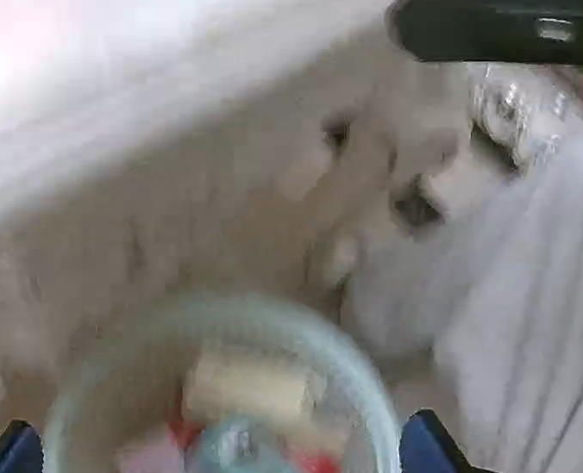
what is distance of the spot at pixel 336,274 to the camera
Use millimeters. ~650 millimeters
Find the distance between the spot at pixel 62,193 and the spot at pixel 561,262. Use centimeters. ~29.4 centimeters
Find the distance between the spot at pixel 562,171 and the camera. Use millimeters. ~323 millimeters
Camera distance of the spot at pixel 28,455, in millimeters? ~92 millimeters
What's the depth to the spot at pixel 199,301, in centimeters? ~39.8 centimeters
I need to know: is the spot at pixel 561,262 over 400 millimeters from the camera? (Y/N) N
